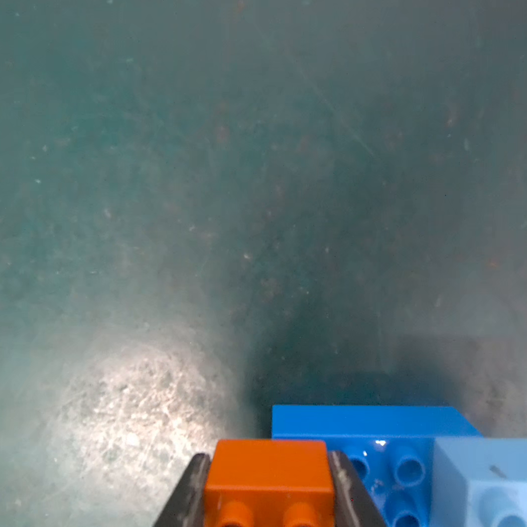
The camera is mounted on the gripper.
Query: Pulling a string tight with the light-blue brick at (514, 488) as the anchor and the small orange brick at (269, 488) as the far end, which way does it stretch in the image, left or right?
Result: left
Query: To separate the light-blue brick at (514, 488) from the gripper, is it good advice to move the light-blue brick at (514, 488) toward the camera image's right?
Result: yes
Query: Using column numbers that increase to the right, is the column of the small orange brick at (269, 488) the bigger number compared with the dark-blue brick at (370, 424)?
Result: no
Query: Swinging the camera to the right, is the dark-blue brick at (370, 424) lost from view earlier or later than the middle of the current shot?
Result: later
